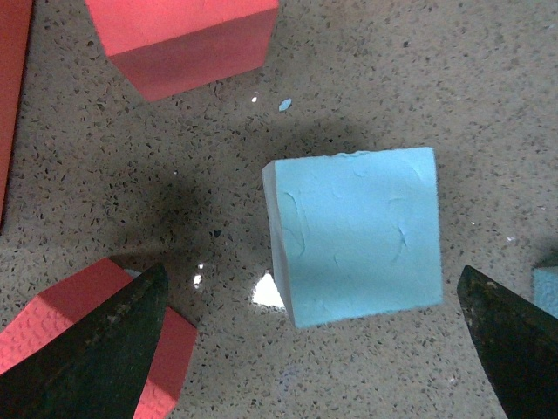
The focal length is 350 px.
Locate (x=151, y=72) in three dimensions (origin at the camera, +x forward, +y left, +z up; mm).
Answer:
(130, 48, 53)

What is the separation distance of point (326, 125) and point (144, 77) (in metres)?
0.09

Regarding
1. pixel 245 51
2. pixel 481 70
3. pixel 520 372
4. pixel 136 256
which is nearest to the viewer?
pixel 520 372

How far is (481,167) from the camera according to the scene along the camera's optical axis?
0.19 metres

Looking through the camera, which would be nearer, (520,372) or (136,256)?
(520,372)

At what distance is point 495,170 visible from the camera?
0.19 meters

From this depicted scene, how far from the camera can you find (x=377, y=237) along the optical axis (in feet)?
0.40

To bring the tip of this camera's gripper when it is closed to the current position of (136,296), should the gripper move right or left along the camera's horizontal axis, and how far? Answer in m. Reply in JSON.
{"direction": "left", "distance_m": 0.044}

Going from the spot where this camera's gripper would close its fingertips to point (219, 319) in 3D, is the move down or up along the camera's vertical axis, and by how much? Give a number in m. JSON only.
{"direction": "down", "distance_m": 0.034}

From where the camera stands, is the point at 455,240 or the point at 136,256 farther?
the point at 455,240

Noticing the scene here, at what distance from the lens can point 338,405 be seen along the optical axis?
187 mm

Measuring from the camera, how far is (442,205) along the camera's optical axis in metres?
0.19

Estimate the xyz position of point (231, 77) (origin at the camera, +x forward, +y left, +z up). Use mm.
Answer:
(169, 23, 67)

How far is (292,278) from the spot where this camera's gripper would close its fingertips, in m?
0.02

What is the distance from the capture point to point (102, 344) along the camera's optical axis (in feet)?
0.22

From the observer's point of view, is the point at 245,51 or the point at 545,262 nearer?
the point at 245,51

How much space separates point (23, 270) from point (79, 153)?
0.196 feet

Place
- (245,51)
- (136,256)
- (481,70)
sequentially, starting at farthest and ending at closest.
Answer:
(481,70) > (136,256) > (245,51)

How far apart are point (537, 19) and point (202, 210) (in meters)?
0.21

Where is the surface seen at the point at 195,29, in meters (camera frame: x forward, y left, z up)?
(0.109, 0.026, 0.058)

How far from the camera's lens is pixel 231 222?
17.3cm

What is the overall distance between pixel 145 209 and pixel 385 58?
144 mm

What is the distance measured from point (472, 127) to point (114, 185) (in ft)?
0.62

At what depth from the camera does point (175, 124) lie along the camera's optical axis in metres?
0.17

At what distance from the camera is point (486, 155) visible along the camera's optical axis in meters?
0.19

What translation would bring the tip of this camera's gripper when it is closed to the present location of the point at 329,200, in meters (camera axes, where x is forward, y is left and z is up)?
(0.016, -0.007, 0.023)

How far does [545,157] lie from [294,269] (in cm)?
17.6
